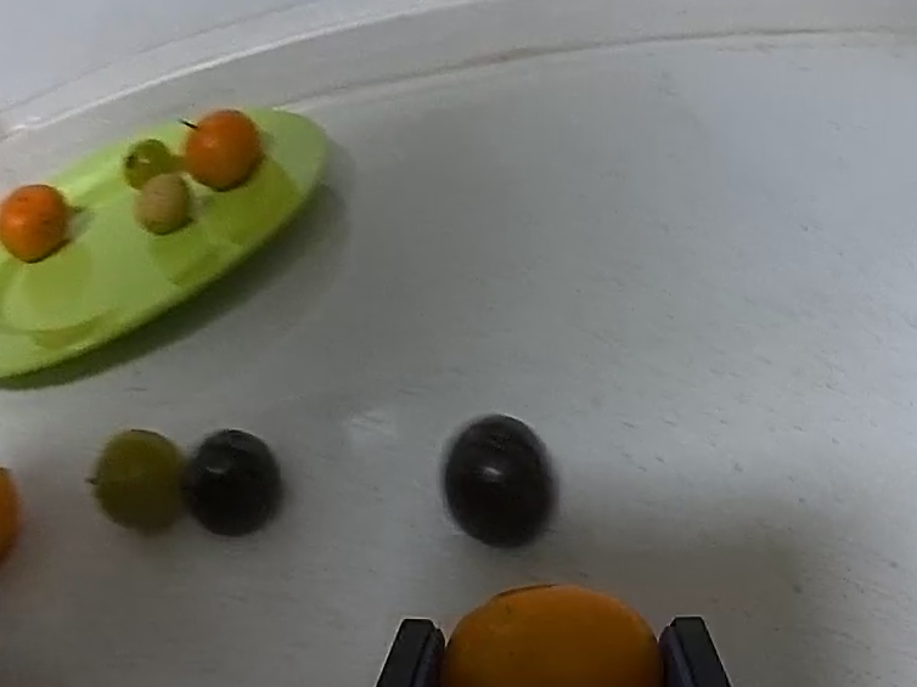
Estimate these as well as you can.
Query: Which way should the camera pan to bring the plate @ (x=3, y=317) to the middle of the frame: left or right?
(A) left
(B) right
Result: (A)
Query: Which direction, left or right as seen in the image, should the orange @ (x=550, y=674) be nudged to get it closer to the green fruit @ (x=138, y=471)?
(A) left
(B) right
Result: (A)
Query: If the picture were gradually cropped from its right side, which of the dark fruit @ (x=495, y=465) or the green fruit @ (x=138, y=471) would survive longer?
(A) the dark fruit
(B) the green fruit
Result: (B)
